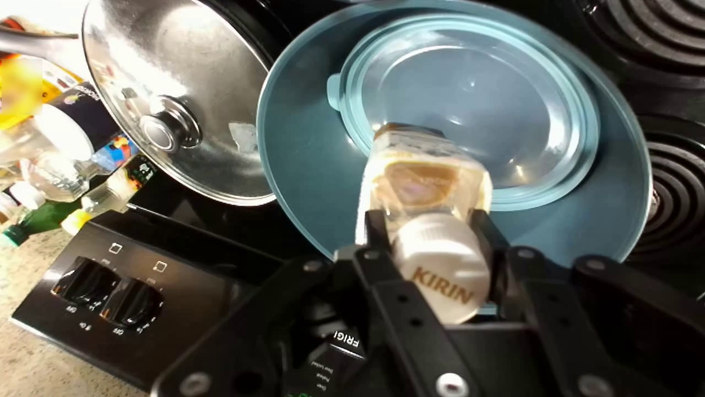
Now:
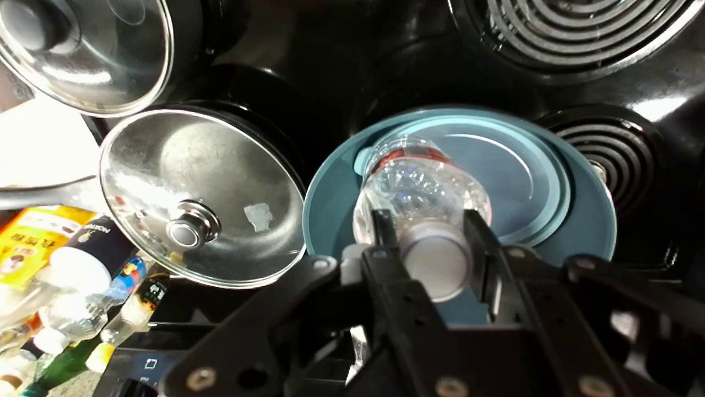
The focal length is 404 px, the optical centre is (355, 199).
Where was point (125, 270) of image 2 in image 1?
[116, 142]
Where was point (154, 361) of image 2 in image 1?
[118, 247]
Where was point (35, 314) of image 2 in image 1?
[18, 163]
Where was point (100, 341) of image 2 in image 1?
[79, 206]
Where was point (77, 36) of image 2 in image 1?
out of view
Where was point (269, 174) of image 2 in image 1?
hidden
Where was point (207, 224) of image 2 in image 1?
[186, 129]
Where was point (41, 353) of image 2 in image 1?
[18, 203]
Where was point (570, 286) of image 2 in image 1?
on the gripper
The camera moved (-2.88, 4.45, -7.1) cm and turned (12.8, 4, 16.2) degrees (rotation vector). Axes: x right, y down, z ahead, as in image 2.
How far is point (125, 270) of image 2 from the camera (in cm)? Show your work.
Same point in image 1: (116, 142)
Lens distortion: small
Without the rotation = (116, 142) rotated by (-12.8, -4, -16.2) degrees = (79, 308)
Shift in x = 79 - 125 = -46 px
Pixels from centre = 79 - 355 = -276 px
Depth = (focal length * move right - pixels from centre * move ahead) / shift = (404 * (-2.88) - (-276) * (-7.1)) / (-46) = (-1163.52 - 1959.6) / (-46) = -3123.12 / (-46) = 67.9 cm
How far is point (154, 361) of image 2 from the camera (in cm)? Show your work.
Same point in image 1: (118, 247)
Lens distortion: small
Without the rotation = (118, 247) rotated by (-12.8, -4, -16.2) degrees = (98, 425)
Shift in y = 425 - 361 = 64 px
Pixels from centre = 425 - 199 = 226 px
Depth = (focal length * move down - pixels from centre * move ahead) / shift = (404 * 4.45 - 226 * (-7.1)) / 64 = (1797.8 - (-1604.6)) / 64 = 3402.4 / 64 = 53.2 cm
